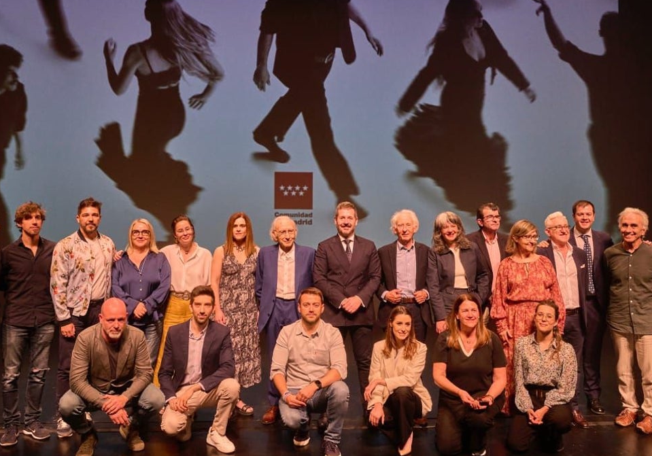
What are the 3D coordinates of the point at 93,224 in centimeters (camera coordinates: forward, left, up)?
(369, 140, 2)

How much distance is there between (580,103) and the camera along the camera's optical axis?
259 inches

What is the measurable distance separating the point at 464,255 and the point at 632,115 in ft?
12.9

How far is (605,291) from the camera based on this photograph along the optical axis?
157 inches

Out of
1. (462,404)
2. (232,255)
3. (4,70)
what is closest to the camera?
(462,404)

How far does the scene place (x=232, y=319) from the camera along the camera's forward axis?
160 inches

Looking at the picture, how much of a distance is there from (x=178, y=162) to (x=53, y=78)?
1.57 meters

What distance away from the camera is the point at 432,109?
6.52 meters

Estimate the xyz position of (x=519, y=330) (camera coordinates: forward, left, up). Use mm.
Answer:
(3677, -1158, -615)

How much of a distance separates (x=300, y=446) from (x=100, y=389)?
113cm

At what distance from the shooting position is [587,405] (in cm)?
407

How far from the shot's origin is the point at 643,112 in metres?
6.65

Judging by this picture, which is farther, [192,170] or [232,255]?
[192,170]

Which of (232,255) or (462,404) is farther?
(232,255)

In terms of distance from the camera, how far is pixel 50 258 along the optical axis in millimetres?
3589

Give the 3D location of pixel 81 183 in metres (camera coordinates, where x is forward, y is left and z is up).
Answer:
(6.37, 2.55, 0.46)

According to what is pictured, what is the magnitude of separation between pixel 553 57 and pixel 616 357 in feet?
12.6

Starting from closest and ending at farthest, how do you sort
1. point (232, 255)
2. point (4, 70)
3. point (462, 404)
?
point (462, 404) < point (232, 255) < point (4, 70)

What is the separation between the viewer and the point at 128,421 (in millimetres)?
3227

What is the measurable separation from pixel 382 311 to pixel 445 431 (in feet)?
3.03

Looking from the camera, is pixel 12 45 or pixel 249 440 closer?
pixel 249 440

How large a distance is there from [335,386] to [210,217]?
137 inches

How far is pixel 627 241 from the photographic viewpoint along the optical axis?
150 inches
